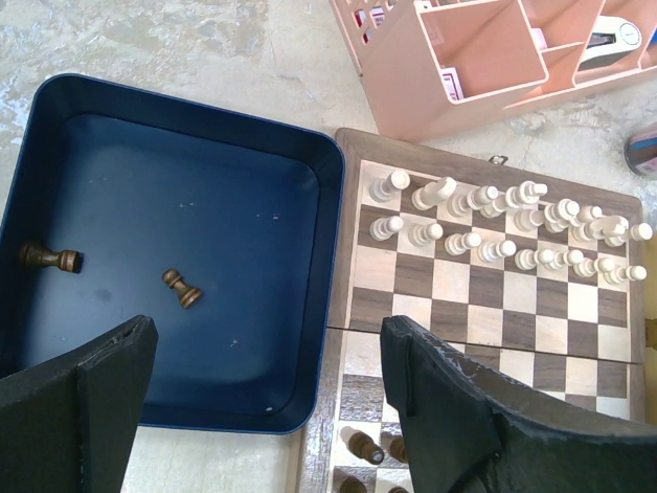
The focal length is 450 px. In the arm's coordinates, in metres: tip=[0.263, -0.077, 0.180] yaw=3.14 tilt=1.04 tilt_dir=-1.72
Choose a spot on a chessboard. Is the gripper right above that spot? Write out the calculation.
Chessboard: at (544, 323)
Where the gripper would land: (223, 331)
Error right in the picture: about 0.244 m
Error up in the picture: about 0.007 m
Picture right, in the arm's axes = (cos(yaw), sin(yaw)) = (cos(3.14), sin(3.14)) = (-1.000, 0.002)
Picture up, in the arm's axes = (-sin(yaw), cos(yaw)) = (-0.002, -1.000)
Move = error right * picture right + error up * picture up = 0.244 * (-1.000, 0.002) + 0.007 * (-0.002, -1.000) = (-0.244, -0.007) m
New position = tip + move = (0.263, -0.077) + (-0.244, -0.007) = (0.019, -0.084) m
Distance to move = sqrt((-0.244)^2 + (-0.007)^2) = 0.244 m
Lined up (within 0.02 m)? 0.244 >= 0.02, so no
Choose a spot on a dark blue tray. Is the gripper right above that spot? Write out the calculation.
Dark blue tray: at (165, 182)
Where the gripper would land: (223, 331)
Error right in the picture: about -0.043 m
Error up in the picture: about 0.100 m
Picture right, in the arm's axes = (cos(yaw), sin(yaw)) = (cos(3.14), sin(3.14)) = (-1.000, 0.002)
Picture up, in the arm's axes = (-sin(yaw), cos(yaw)) = (-0.002, -1.000)
Move = error right * picture right + error up * picture up = -0.043 * (-1.000, 0.002) + 0.100 * (-0.002, -1.000) = (0.043, -0.100) m
New position = tip + move = (0.263, -0.077) + (0.043, -0.100) = (0.306, -0.177) m
Distance to move = sqrt(0.043^2 + (-0.100)^2) = 0.109 m
Lined up (within 0.02 m)? 0.109 >= 0.02, so no
